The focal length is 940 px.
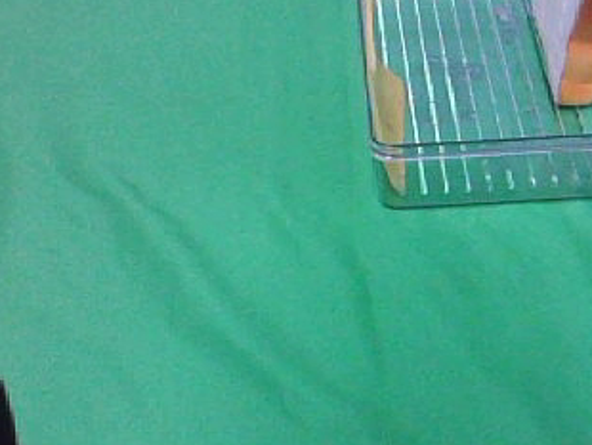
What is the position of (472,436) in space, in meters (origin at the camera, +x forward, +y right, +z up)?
(0.383, 0.072, -0.087)

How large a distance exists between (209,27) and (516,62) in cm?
17.7

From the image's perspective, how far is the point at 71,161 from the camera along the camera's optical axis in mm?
487

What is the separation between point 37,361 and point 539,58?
306 mm

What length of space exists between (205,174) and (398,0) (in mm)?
169

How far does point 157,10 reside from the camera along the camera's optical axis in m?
0.558

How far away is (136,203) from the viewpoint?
46.8 centimetres

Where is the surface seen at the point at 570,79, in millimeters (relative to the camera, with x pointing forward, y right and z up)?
(478, 142, 74)

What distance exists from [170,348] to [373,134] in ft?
0.438

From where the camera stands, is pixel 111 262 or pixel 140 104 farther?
pixel 140 104

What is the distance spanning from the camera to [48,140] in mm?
497

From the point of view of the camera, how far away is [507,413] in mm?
388

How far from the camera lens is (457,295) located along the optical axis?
42.5cm

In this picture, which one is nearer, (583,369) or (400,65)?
(583,369)

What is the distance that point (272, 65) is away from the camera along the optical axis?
20.63 inches

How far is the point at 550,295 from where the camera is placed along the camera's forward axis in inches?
16.64

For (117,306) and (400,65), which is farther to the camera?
(400,65)

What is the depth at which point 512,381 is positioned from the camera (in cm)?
39.7

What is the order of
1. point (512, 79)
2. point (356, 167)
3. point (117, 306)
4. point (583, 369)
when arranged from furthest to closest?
point (512, 79) → point (356, 167) → point (117, 306) → point (583, 369)

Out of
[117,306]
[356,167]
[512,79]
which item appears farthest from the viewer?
[512,79]

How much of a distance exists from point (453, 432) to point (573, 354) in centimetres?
6.6

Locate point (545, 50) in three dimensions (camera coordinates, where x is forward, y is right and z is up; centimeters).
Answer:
(50.4, 13.6, 9.4)

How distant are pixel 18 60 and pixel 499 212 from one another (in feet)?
0.913
